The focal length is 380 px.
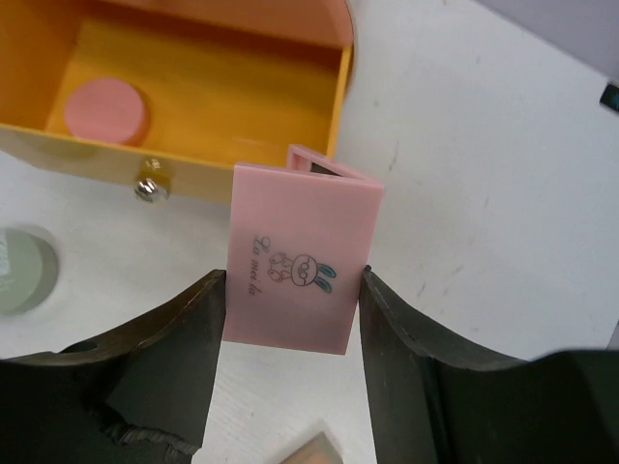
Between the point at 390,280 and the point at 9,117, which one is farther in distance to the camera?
the point at 390,280

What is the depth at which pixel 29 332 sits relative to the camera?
347 millimetres

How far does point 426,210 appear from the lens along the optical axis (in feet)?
1.275

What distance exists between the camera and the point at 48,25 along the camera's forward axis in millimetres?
264

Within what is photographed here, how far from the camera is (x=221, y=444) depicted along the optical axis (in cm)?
33.8

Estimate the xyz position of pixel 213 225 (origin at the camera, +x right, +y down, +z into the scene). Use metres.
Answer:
(-0.095, -0.012, 0.374)

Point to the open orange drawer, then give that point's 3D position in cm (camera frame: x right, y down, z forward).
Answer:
(214, 106), at (-7.4, -10.1, 29.1)

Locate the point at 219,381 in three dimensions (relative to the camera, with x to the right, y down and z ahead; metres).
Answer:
(-0.084, 0.132, 0.348)

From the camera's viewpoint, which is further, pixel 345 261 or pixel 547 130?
pixel 547 130

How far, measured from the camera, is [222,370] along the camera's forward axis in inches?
13.77

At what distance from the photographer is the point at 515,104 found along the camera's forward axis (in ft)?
1.367

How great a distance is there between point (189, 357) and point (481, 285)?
13.58 inches

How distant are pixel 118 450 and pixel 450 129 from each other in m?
0.417

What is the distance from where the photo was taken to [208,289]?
0.120m

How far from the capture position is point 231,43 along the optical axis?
0.985ft

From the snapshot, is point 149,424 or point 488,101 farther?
point 488,101

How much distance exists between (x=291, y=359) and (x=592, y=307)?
30.7cm

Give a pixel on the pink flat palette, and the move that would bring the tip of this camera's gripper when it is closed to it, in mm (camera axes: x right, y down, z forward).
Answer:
(301, 255), offset (3, -10, -10)

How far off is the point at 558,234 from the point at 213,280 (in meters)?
0.393
